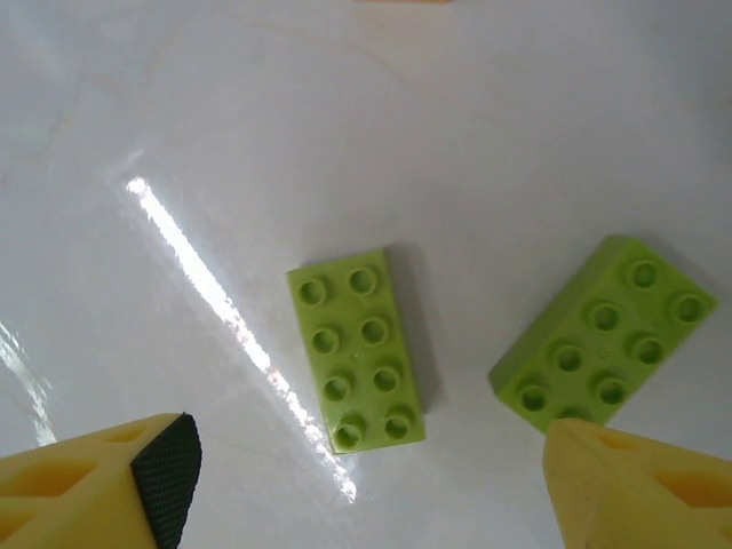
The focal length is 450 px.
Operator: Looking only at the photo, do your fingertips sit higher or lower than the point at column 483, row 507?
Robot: higher
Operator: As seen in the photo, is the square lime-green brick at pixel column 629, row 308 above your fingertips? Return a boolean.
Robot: true
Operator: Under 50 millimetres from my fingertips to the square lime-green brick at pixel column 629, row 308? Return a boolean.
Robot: false
